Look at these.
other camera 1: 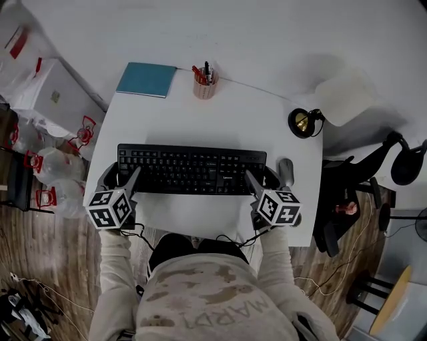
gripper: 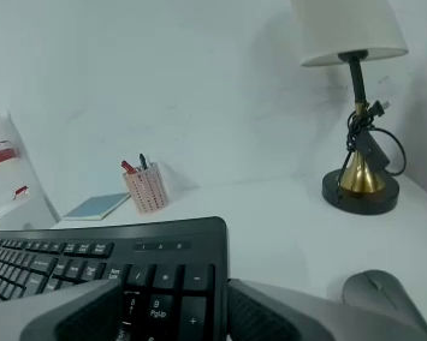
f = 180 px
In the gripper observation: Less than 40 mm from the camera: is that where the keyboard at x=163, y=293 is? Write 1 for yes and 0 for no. 0
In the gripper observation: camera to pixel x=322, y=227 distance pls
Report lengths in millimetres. Approximately 238 mm
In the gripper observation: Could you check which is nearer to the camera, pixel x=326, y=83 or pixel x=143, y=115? Pixel x=326, y=83
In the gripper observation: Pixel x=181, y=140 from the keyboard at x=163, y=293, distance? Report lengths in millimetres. Approximately 374 mm
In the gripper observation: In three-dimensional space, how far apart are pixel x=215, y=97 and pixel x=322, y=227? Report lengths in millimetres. Approximately 309 mm
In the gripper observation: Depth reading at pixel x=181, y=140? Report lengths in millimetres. Approximately 431 mm
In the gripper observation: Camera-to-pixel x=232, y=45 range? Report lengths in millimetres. Approximately 337 mm
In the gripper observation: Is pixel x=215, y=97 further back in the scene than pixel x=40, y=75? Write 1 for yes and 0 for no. 0
